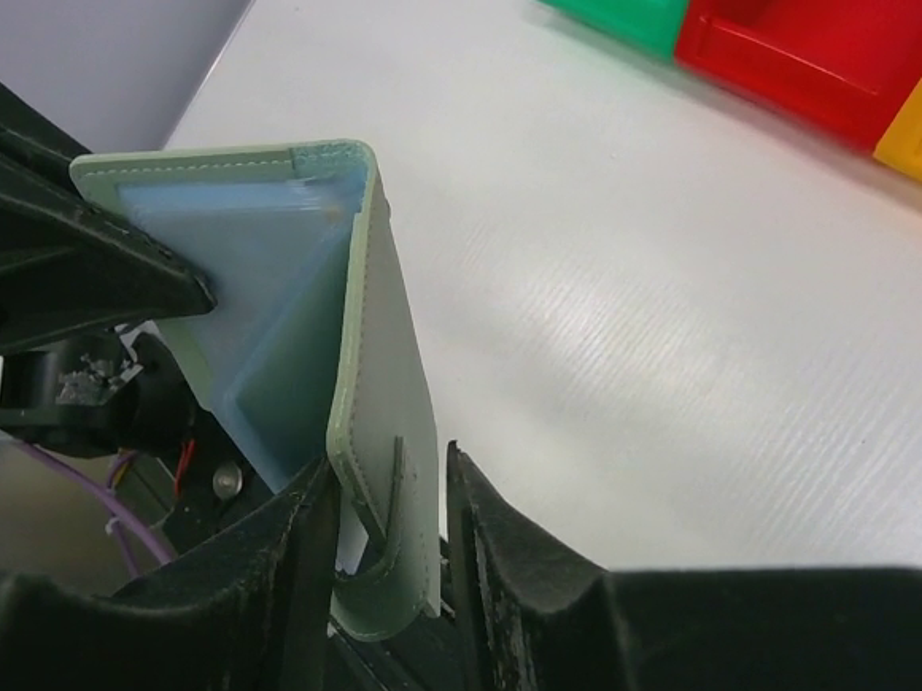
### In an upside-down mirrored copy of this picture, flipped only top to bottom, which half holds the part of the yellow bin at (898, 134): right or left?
right

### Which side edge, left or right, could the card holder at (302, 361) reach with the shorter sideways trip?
left

